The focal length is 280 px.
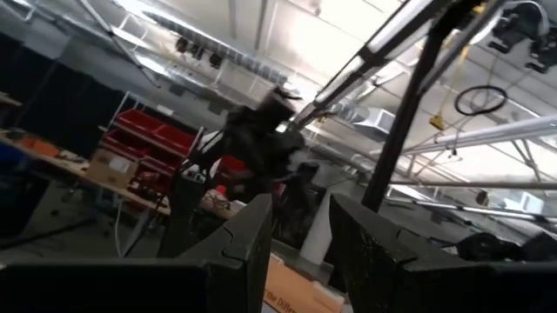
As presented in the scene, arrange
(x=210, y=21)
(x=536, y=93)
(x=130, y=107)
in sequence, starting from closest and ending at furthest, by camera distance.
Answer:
(x=536, y=93), (x=210, y=21), (x=130, y=107)

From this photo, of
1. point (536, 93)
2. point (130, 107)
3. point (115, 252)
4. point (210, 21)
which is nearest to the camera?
point (536, 93)

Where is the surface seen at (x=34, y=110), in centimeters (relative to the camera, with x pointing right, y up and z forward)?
(-345.7, 67.7, 391.9)

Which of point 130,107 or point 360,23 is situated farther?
point 130,107

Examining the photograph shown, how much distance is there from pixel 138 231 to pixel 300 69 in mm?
2725

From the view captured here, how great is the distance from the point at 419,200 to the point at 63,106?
5910 millimetres

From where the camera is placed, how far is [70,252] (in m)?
2.651

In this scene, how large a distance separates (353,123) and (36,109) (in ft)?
14.544

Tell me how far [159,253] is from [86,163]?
279.7cm

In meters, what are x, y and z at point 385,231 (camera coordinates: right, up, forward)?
(0.027, -0.019, 0.073)

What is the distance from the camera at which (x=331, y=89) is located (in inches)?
100.99

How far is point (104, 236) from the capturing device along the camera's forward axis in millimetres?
3312

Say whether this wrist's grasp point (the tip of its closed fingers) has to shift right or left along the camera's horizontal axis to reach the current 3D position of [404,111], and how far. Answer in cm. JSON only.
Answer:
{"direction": "right", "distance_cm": 29.9}

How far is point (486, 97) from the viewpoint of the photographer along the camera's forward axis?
7.300 feet

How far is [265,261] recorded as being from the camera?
0.282 feet

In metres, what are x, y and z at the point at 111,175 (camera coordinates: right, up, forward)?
(-1.516, -0.146, 2.519)

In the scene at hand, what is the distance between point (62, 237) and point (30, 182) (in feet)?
2.388

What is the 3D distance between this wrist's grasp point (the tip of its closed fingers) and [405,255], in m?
0.051

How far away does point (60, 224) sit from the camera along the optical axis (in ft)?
10.152

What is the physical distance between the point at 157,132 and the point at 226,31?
5.903 ft

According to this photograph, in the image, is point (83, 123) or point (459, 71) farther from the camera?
point (83, 123)

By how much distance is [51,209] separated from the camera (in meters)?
3.316

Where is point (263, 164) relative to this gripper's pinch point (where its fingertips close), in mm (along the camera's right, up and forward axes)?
(-40, 9, 386)

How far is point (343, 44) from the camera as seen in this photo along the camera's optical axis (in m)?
2.990

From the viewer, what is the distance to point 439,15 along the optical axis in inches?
28.85

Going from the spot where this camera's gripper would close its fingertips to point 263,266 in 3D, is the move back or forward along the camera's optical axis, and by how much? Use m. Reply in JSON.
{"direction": "back", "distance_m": 0.025}

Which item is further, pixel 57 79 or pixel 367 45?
pixel 57 79
